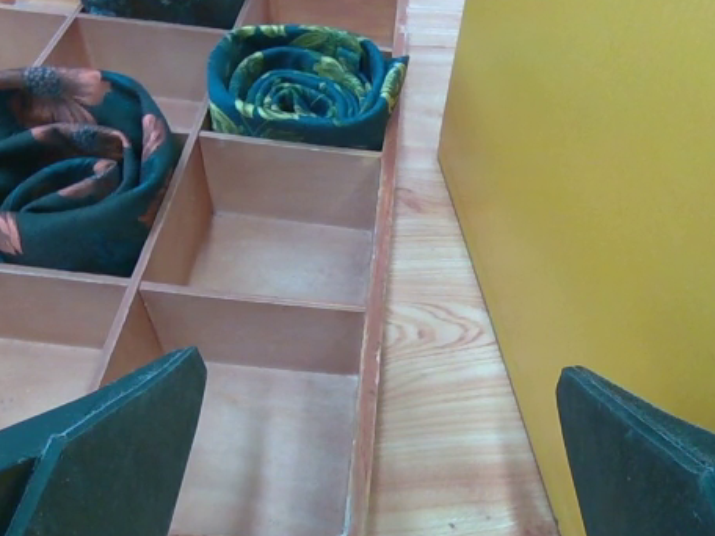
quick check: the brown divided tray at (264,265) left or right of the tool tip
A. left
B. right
A. left
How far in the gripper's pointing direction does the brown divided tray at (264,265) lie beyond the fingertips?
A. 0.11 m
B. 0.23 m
A. 0.11 m
